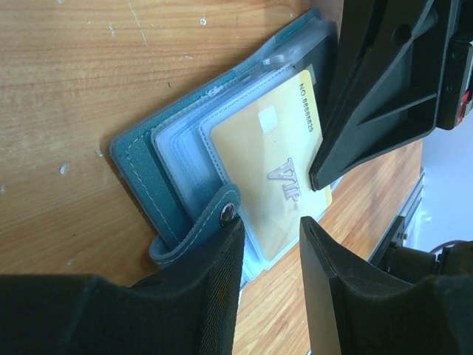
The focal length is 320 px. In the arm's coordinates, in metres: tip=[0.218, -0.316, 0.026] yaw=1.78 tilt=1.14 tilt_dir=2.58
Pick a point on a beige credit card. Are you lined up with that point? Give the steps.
Beige credit card: pixel (267, 140)
Where the gripper would land if lowered vertically: (263, 219)
Error right in the image ≈ -0.001 m
Error up in the image ≈ 0.037 m
Image right, in the arm's axes = (cos(yaw), sin(yaw)) = (cos(1.78), sin(1.78)) = (-0.208, 0.978)
Image up, in the arm's axes = (-sin(yaw), cos(yaw)) = (-0.978, -0.208)
Move = error right · image right + error up · image up = -0.001 · (-0.208, 0.978) + 0.037 · (-0.978, -0.208) = (-0.036, -0.009) m
Target = tip + move = (0.218, -0.316) + (-0.036, -0.009) = (0.182, -0.325) m
Distance to move = √((-0.036)² + (-0.009)²) = 0.037 m
Lined up (within 0.02 m)? 0.037 ≥ 0.02, so no
